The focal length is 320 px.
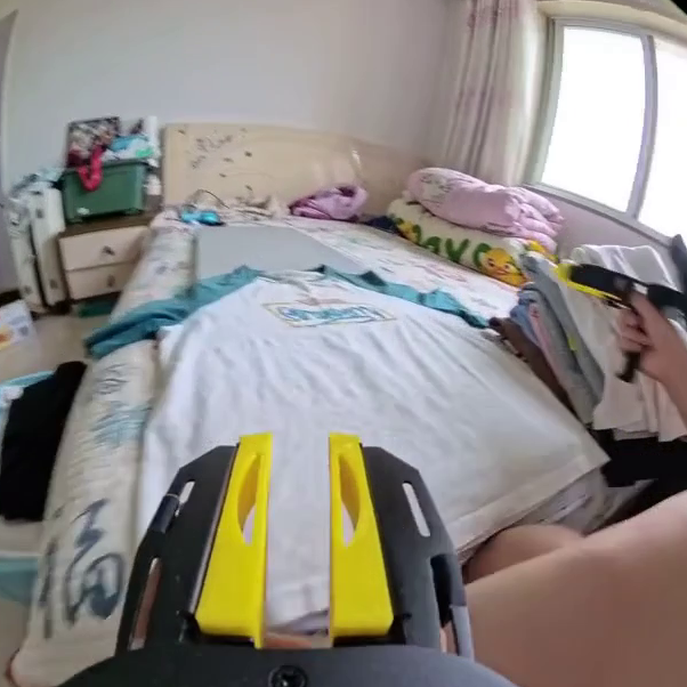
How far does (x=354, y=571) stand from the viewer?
2.38 inches

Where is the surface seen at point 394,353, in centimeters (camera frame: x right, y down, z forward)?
(7.1, 1.2, 45.1)

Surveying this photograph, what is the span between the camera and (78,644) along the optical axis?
0.09 meters

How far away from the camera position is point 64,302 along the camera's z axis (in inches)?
55.27

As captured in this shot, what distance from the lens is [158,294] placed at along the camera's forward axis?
0.60 m

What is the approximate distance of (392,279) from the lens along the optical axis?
881mm

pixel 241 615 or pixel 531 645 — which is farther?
pixel 531 645

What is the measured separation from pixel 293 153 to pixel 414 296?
6.030ft

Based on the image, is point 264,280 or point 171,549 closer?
point 171,549

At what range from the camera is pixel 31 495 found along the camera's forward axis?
0.32m

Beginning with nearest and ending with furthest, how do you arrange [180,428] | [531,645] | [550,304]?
[531,645]
[180,428]
[550,304]

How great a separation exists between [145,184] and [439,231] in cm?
164.5

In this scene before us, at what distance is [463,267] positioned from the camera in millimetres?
1446

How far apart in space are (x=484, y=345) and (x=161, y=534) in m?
0.58

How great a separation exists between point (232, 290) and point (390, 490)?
560 millimetres

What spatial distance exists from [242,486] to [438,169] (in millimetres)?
2087

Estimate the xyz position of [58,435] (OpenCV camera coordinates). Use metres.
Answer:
(-0.508, 0.133, 0.411)

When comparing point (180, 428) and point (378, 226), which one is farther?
point (378, 226)

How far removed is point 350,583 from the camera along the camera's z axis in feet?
0.19

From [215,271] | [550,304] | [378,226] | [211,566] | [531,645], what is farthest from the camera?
[378,226]

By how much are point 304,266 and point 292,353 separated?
474mm

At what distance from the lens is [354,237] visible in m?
1.53

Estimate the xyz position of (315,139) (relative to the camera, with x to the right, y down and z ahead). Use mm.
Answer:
(-144, -1445, 2078)
